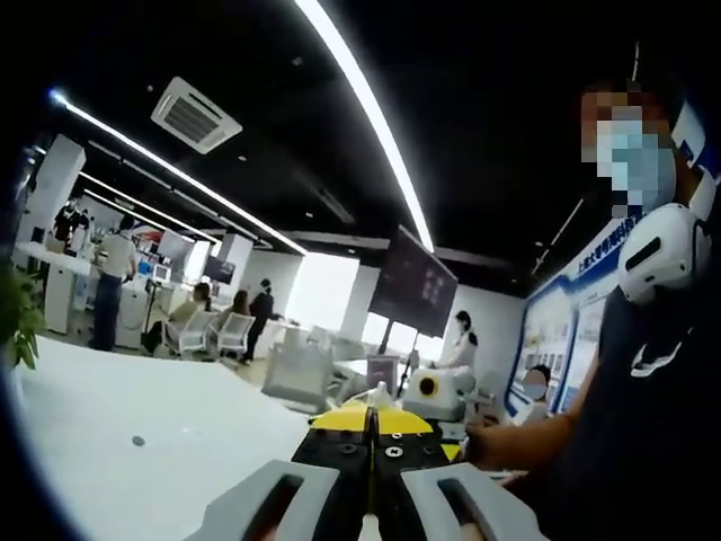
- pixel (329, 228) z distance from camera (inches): 181
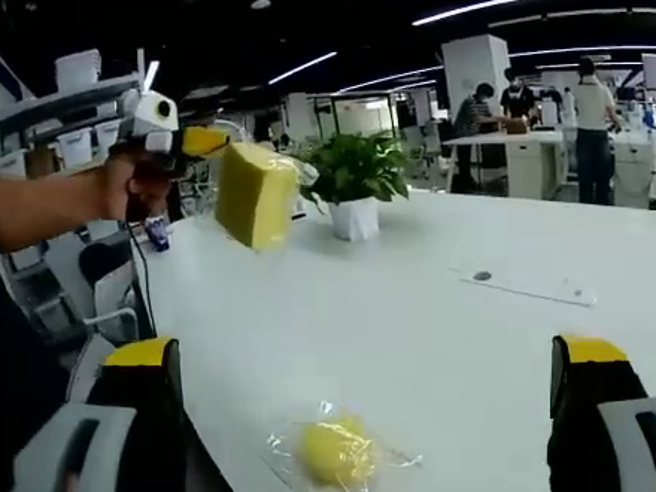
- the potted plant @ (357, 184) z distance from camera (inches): 34
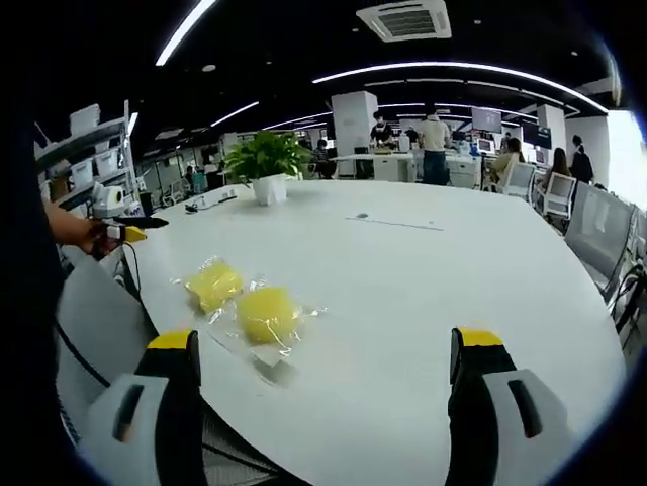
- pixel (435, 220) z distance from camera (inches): 22
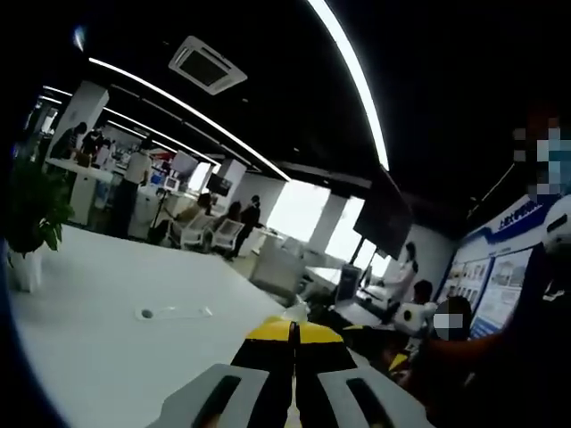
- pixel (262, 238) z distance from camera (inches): 183
